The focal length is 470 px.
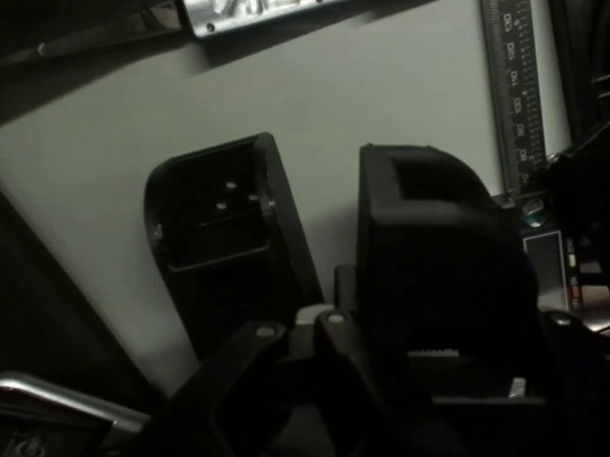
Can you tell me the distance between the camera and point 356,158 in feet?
0.616

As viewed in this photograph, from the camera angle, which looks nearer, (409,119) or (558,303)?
(558,303)

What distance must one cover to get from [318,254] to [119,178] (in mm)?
88

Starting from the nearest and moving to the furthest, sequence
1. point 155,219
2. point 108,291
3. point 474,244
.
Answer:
point 474,244, point 155,219, point 108,291

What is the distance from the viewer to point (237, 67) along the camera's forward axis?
18.0 cm

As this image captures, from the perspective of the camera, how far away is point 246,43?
177 mm

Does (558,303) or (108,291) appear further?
(108,291)

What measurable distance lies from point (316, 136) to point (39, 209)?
0.121 metres

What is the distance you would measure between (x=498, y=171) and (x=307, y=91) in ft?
0.271

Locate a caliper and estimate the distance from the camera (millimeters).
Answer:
(514, 89), 171 millimeters

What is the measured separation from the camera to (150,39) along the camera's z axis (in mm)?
179

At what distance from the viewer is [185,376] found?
0.102 meters

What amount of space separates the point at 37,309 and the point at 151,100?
9.5 centimetres

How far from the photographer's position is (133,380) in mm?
216

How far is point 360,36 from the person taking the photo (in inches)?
6.78

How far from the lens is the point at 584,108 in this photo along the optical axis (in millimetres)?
168

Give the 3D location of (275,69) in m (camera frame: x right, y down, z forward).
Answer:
(-0.011, -0.061, 0.179)

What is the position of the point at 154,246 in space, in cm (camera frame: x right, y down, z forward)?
(-5.0, 0.6, 16.0)
